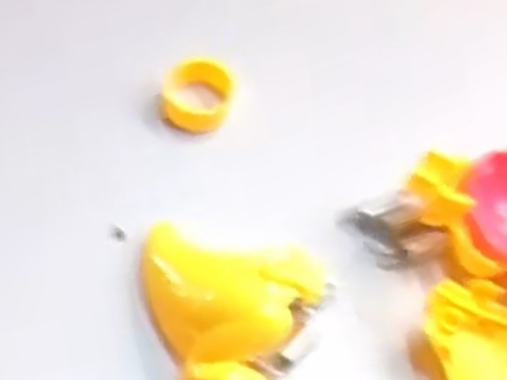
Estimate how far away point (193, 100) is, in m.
0.337
